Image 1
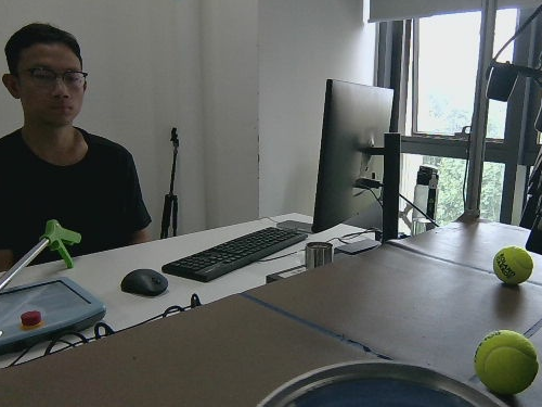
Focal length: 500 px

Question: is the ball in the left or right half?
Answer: right

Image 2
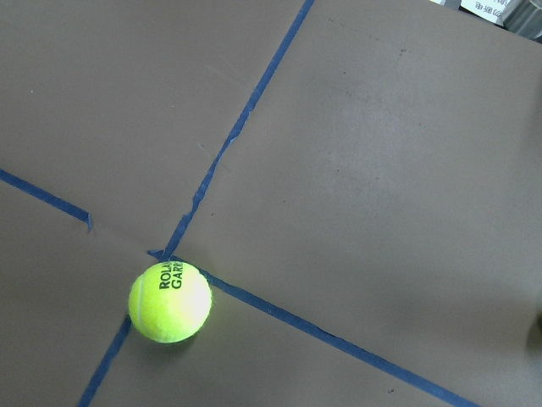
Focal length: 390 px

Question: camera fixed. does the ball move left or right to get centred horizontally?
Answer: right

